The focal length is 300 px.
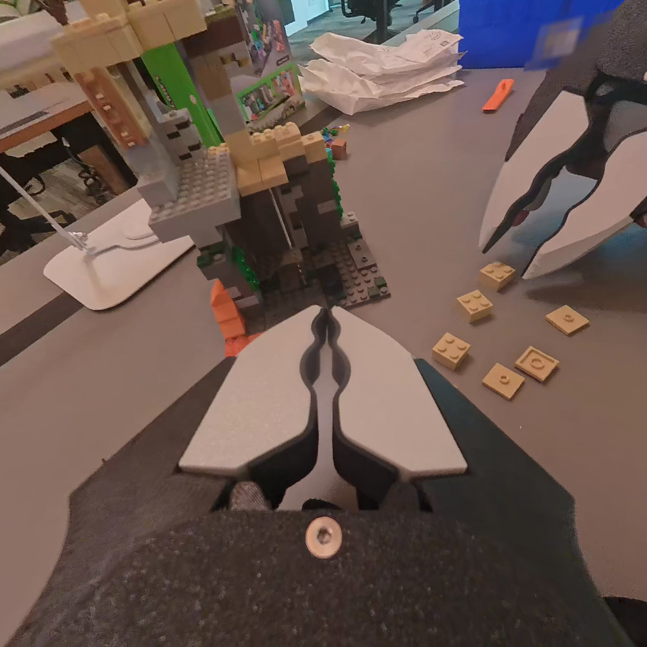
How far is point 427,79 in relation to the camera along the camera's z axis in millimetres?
448

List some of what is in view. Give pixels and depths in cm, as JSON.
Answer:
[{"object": "partly built model", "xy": [278, 206], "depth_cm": 24.0}]

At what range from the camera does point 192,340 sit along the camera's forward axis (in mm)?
241

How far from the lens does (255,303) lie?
22.5 cm

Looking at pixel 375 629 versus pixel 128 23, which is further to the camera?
pixel 128 23

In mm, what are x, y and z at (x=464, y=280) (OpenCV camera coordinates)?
(105, -32, 221)

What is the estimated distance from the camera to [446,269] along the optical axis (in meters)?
0.231

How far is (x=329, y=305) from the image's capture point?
22.7cm

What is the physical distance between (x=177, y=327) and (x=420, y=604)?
0.838ft

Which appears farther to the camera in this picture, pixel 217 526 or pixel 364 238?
pixel 364 238

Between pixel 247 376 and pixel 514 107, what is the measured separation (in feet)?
1.558

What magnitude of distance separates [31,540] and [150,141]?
0.763 feet

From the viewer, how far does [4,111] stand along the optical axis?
4.400 ft

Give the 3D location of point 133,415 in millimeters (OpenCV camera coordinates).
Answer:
(-131, 64, 207)

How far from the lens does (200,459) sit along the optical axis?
0.064 meters

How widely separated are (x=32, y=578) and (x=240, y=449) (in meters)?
0.194

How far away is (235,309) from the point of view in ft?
0.720

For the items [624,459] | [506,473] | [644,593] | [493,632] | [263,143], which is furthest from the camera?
[263,143]
